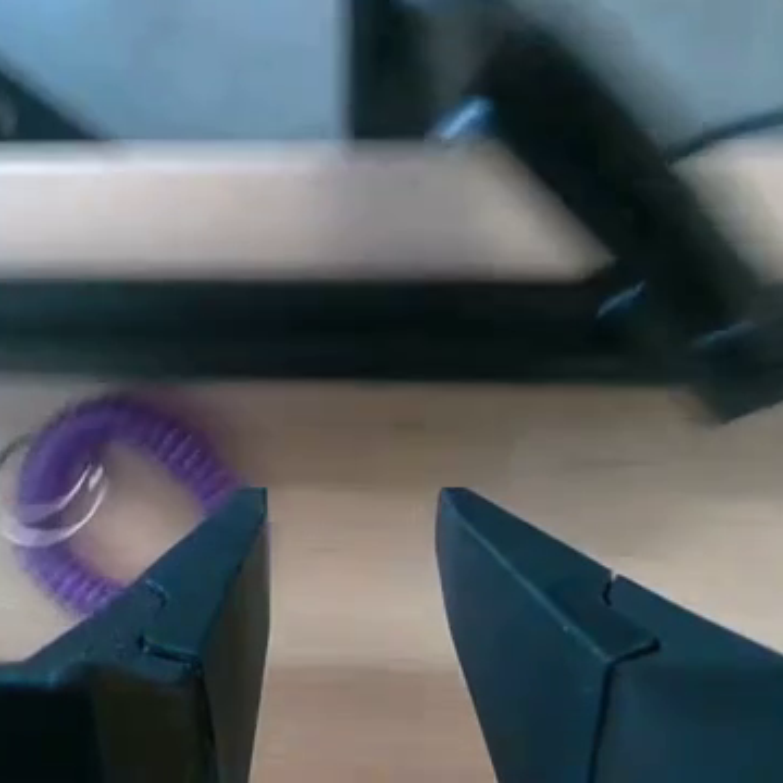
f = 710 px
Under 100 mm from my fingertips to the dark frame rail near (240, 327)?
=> Yes
